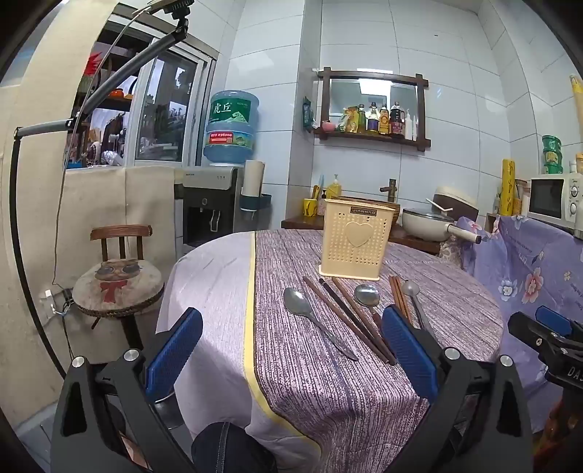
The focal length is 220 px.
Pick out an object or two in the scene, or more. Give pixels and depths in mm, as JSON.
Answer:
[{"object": "steel spoon", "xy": [302, 304], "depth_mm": 311}]

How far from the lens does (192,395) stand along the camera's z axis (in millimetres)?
281

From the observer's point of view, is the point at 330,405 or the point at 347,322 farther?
the point at 347,322

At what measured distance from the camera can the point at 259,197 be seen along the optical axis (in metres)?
1.006

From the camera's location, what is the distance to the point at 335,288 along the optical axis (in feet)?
1.314

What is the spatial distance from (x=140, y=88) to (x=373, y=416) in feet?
4.121

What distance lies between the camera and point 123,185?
0.715m

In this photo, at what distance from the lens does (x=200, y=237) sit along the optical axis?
1085 mm

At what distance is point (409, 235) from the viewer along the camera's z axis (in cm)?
99.7

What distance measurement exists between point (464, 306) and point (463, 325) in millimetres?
83

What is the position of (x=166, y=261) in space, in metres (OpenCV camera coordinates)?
(-0.649, 0.090, 1.026)

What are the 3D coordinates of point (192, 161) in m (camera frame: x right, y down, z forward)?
(-0.564, -0.472, 1.115)

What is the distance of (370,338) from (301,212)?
3.828 ft

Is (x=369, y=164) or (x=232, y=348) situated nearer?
(x=232, y=348)

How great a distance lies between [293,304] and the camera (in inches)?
12.28

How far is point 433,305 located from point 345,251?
0.207m

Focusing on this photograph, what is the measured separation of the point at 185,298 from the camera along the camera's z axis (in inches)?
12.27

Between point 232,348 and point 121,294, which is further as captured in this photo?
point 121,294
